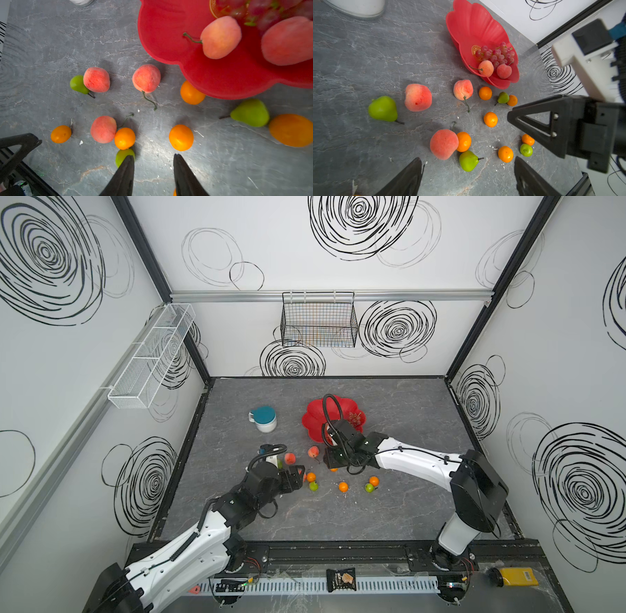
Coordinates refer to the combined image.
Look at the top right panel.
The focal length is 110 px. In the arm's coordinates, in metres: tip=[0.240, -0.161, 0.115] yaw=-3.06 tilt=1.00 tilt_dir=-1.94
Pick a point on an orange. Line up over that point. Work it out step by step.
Orange: pixel (463, 141)
Going straight down, the gripper lands at: (434, 157)
Error right in the image ≈ 0.049 m
Error up in the image ≈ 0.022 m
Image right, in the arm's axes = (cos(yaw), sin(yaw)) = (cos(-3.06), sin(-3.06)) = (-0.997, -0.082)
Image up, in the arm's axes = (-sin(yaw), cos(yaw)) = (0.082, -0.997)
Move = error right · image right + error up · image up = 0.049 · (-0.997, -0.082) + 0.022 · (0.082, -0.997) = (-0.047, -0.026) m
Goal = tip + move = (0.240, -0.161) + (-0.047, -0.026) = (0.193, -0.187) m
Distance to move = √((-0.047)² + (-0.026)²) = 0.054 m
Lined up already (within 0.02 m)? 0.054 ≥ 0.02, so no
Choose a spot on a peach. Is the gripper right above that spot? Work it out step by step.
Peach: pixel (443, 144)
Going straight down, the gripper lands at: (434, 157)
Error right in the image ≈ 0.008 m
Error up in the image ≈ 0.016 m
Image right, in the arm's axes = (cos(yaw), sin(yaw)) = (cos(-3.06), sin(-3.06)) = (-0.997, -0.082)
Image up, in the arm's axes = (-sin(yaw), cos(yaw)) = (0.082, -0.997)
Move = error right · image right + error up · image up = 0.008 · (-0.997, -0.082) + 0.016 · (0.082, -0.997) = (-0.007, -0.017) m
Goal = tip + move = (0.240, -0.161) + (-0.007, -0.017) = (0.233, -0.178) m
Distance to move = √((-0.007)² + (-0.017)²) = 0.018 m
Lined up (within 0.02 m)? 0.018 < 0.02, so yes
